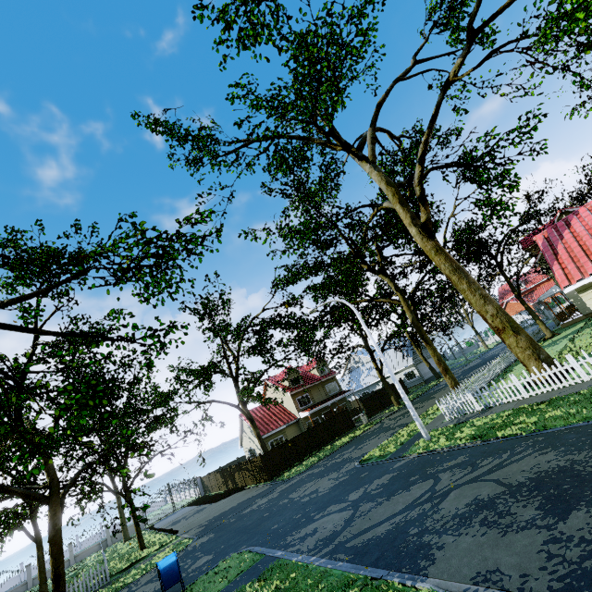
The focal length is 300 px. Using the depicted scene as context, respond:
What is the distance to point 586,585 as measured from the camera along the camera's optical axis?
4.16 metres

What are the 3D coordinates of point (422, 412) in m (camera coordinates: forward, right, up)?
(22.94, 9.78, -9.00)

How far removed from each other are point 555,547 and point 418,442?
419 inches

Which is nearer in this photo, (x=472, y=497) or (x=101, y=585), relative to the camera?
(x=472, y=497)

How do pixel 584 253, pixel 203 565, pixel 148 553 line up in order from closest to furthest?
pixel 203 565
pixel 584 253
pixel 148 553

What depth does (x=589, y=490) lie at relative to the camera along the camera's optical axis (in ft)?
19.4

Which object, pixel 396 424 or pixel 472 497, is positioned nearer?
pixel 472 497

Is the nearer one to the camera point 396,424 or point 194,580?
point 194,580

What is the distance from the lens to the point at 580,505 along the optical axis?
564cm

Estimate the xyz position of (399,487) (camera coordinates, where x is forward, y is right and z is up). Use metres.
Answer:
(10.73, 3.74, -6.92)

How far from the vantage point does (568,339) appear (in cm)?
2125

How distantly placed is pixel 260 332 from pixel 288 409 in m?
10.8

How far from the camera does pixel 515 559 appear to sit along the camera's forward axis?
5164 millimetres

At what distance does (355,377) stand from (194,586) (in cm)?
4566

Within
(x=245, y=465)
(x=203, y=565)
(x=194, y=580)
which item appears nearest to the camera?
(x=194, y=580)

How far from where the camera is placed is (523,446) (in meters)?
9.18

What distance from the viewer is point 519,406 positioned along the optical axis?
1244 centimetres

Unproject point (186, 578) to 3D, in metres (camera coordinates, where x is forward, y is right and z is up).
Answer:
(12.08, -4.47, -11.53)

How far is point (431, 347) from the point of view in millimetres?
23781

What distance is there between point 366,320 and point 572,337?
713 inches

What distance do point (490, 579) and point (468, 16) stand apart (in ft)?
118

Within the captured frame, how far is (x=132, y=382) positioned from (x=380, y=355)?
39.1 ft

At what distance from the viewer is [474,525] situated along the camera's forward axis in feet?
21.6
